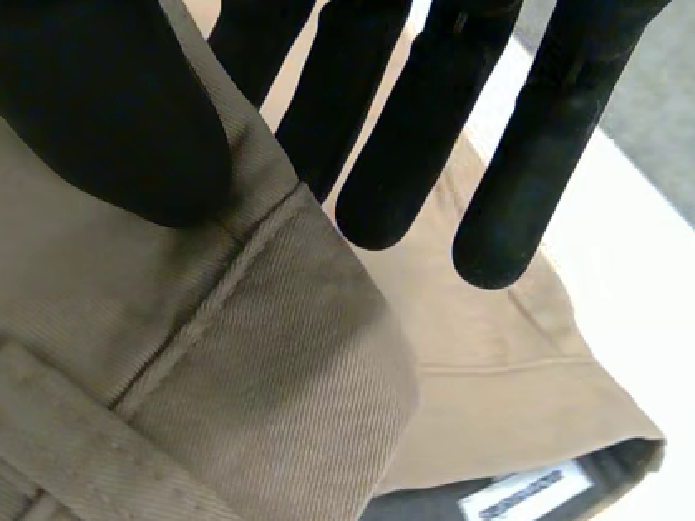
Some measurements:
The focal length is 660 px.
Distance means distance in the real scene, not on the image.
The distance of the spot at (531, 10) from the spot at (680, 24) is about 129 millimeters.
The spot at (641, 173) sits 637 millimeters from the camera.
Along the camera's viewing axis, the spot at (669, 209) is 620 millimeters out.
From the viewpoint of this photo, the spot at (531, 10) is 644 millimeters away.
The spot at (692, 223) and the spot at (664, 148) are 75 millimeters apart.
